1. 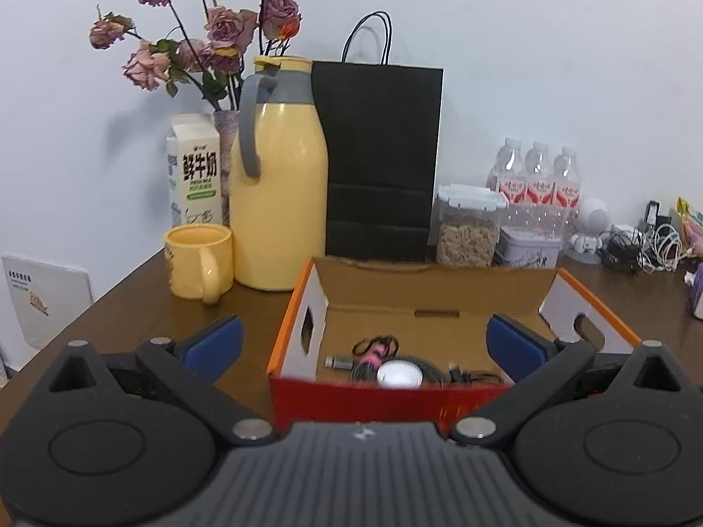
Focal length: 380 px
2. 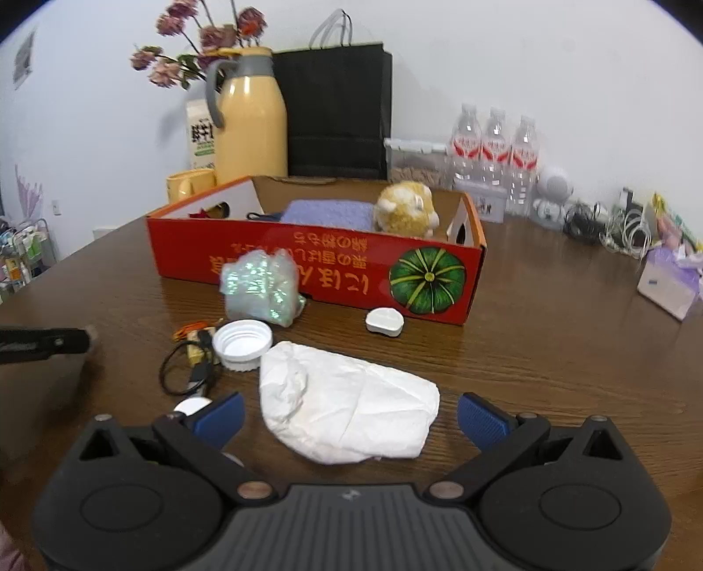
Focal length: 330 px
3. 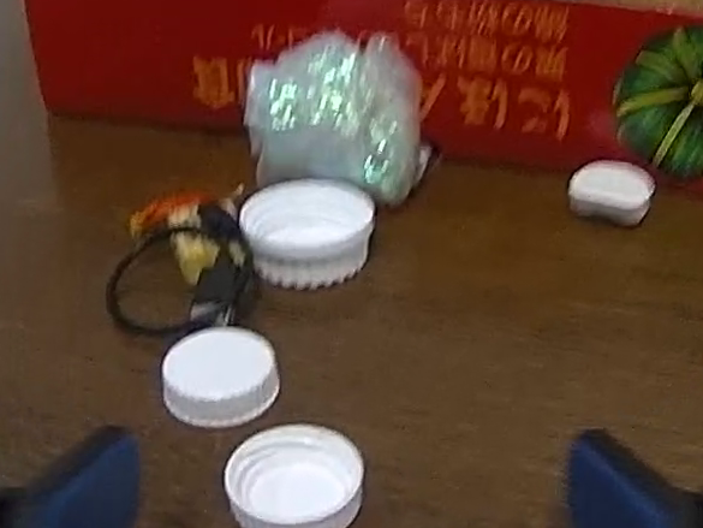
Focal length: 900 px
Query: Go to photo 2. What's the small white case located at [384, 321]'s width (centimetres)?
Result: Close to 2.9 cm.
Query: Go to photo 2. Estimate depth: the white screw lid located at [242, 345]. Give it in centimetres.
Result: Maybe 20.8 cm.
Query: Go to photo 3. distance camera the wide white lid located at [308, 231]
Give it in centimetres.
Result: 26.8 cm or so.
